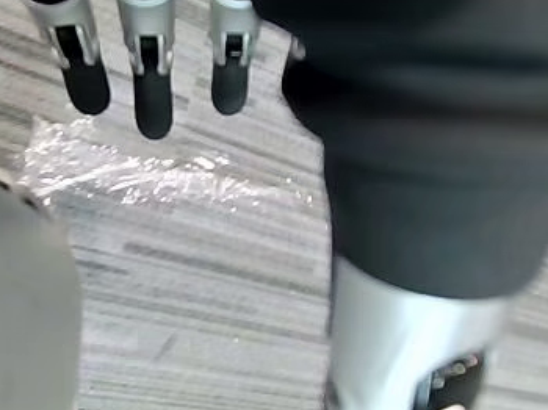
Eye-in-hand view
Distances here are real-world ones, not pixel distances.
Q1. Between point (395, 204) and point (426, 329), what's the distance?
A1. around 2.1 cm

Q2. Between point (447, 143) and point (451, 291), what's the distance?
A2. around 2.3 cm

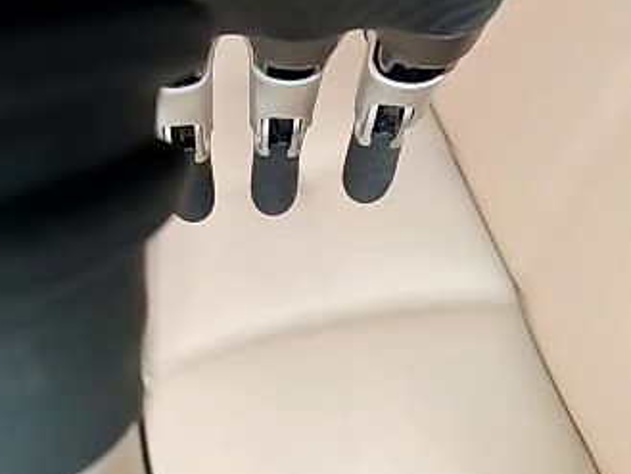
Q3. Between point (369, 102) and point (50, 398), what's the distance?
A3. around 11.7 cm

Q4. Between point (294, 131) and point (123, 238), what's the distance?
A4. around 11.8 cm

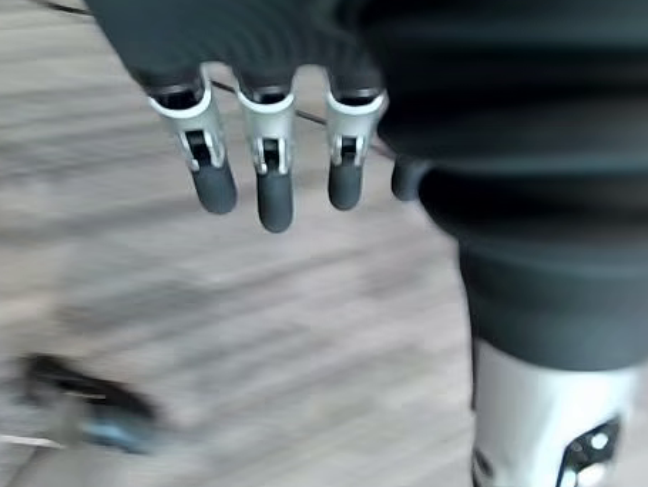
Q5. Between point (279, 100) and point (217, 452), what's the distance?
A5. around 50.9 cm

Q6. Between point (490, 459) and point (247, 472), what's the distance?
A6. around 50.3 cm

